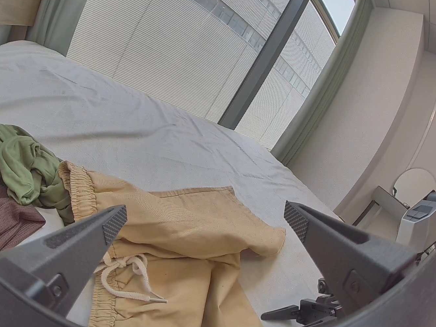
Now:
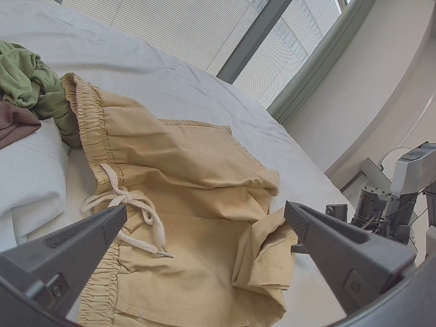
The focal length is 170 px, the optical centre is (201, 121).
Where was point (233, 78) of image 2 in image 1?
[236, 121]
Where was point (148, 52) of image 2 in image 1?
[150, 107]
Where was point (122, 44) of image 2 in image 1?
[124, 100]
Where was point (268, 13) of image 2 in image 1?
[265, 55]
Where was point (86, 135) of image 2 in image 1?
hidden
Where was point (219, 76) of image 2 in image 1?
[221, 122]
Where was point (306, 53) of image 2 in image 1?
[307, 88]
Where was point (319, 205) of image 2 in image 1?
hidden
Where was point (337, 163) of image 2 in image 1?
[348, 198]
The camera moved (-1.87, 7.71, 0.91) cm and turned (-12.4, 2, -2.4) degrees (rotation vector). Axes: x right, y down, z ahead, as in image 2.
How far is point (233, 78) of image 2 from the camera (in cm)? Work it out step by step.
Same point in image 1: (236, 121)
Lens distortion: small
With the camera's turn undone = (236, 121) rotated by (12.4, -2, 2.4) degrees = (231, 85)
Parallax in y = 85 - 78 = 7 px, too small to triangulate
Estimated depth ≈ 145.1 cm
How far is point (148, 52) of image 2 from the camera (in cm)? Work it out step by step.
Same point in image 1: (150, 107)
Lens distortion: too large to triangulate
Estimated depth ≈ 75.7 cm
